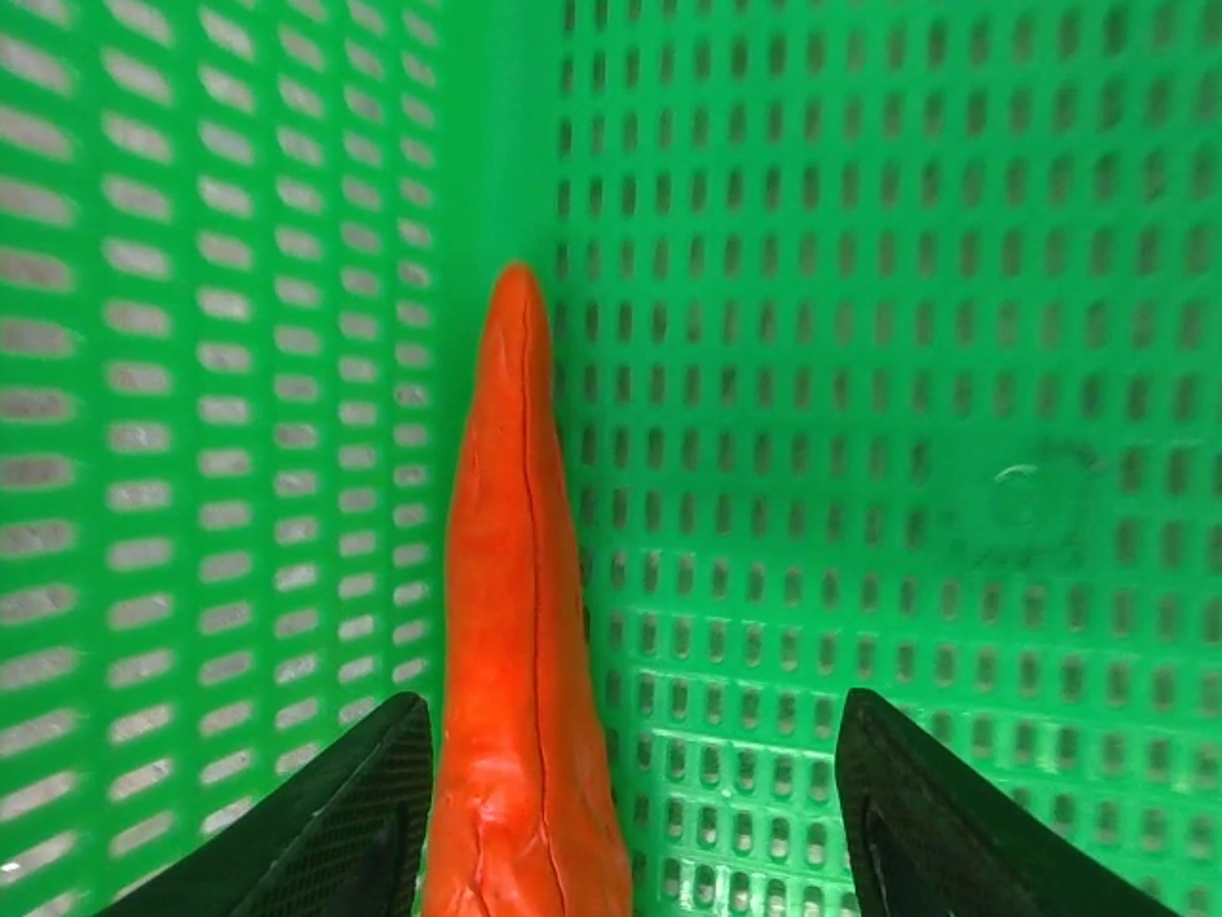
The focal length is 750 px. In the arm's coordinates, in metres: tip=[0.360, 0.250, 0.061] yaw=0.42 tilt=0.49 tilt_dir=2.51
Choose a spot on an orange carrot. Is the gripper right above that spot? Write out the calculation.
Orange carrot: pixel (516, 631)
Spot straight below the gripper: (697, 636)
Offset right in the picture ≈ -0.026 m
Offset up in the picture ≈ 0.006 m
Picture right, in the arm's axes = (cos(yaw), sin(yaw)) = (cos(0.42), sin(0.42)) = (0.913, 0.408)
Picture up, in the arm's axes = (-sin(yaw), cos(yaw)) = (-0.408, 0.913)
Move = offset right * picture right + offset up * picture up = -0.026 * (0.913, 0.408) + 0.006 * (-0.408, 0.913) = (-0.026, -0.005) m
Target = tip + move = (0.360, 0.250) + (-0.026, -0.005) = (0.334, 0.245) m
Length of the move = sqrt((-0.026)^2 + (-0.005)^2) = 0.026 m
Lined up (within 0.02 m)? 0.026 >= 0.02, so no
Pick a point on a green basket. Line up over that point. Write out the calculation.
Green basket: pixel (881, 285)
Spot straight below the gripper: (697, 636)
Offset right in the picture ≈ 0.033 m
Offset up in the picture ≈ 0.064 m
Picture right, in the arm's axes = (cos(yaw), sin(yaw)) = (cos(0.42), sin(0.42)) = (0.913, 0.408)
Picture up, in the arm's axes = (-sin(yaw), cos(yaw)) = (-0.408, 0.913)
Move = offset right * picture right + offset up * picture up = 0.033 * (0.913, 0.408) + 0.064 * (-0.408, 0.913) = (0.004, 0.072) m
Target = tip + move = (0.360, 0.250) + (0.004, 0.072) = (0.364, 0.322) m
Length of the move = sqrt(0.004^2 + 0.072^2) = 0.072 m
Lined up before moving (within 0.02 m)? 0.072 >= 0.02, so no
